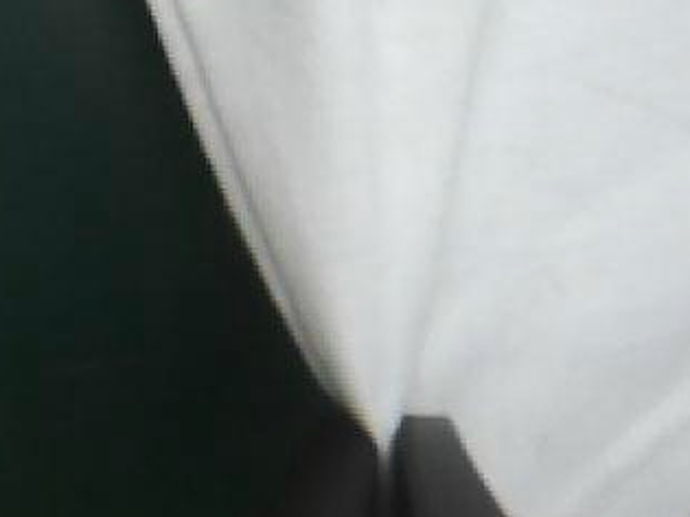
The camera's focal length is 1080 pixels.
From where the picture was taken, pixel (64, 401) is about 6.7 in away.
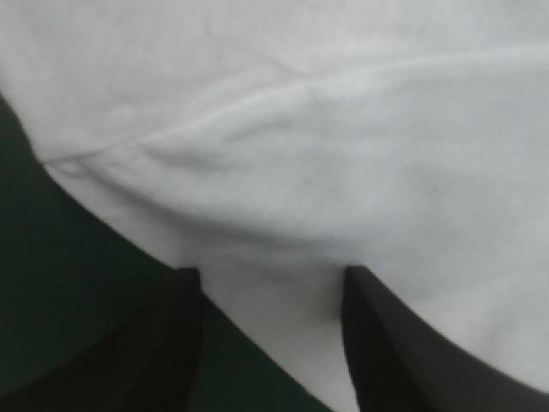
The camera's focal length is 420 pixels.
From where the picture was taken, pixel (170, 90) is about 3.8 in away.
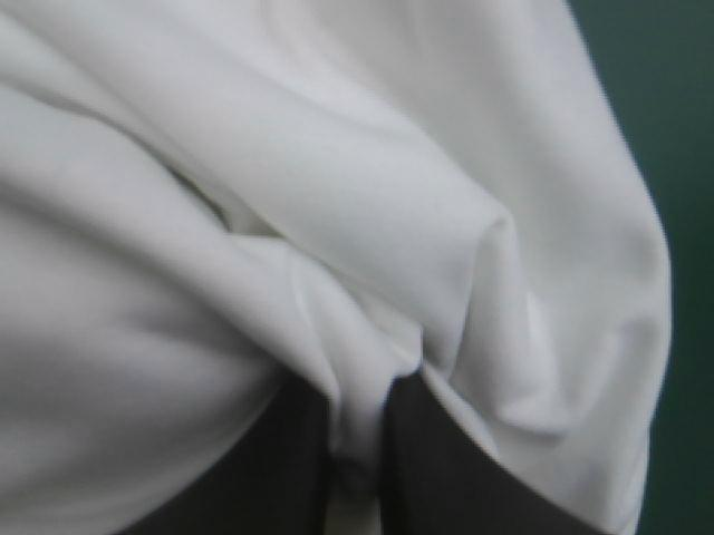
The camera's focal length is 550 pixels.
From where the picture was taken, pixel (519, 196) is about 4.8 in away.
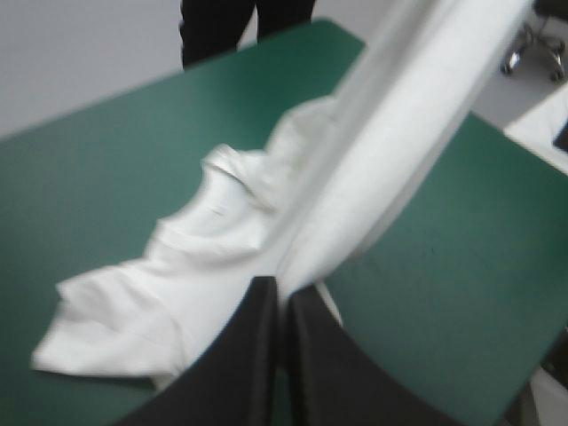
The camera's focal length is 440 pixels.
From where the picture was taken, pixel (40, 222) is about 22.0 in away.
